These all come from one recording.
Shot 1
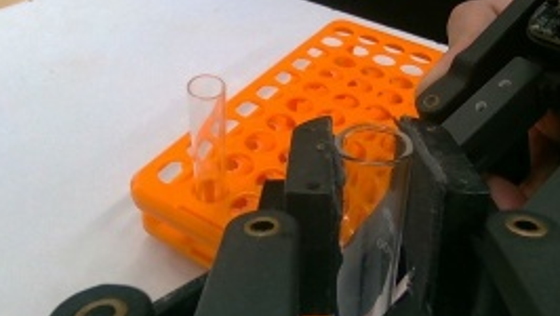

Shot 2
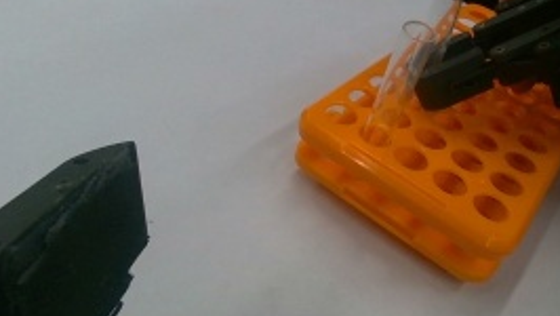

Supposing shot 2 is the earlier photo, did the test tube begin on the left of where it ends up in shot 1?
no

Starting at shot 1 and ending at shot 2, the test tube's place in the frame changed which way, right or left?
right

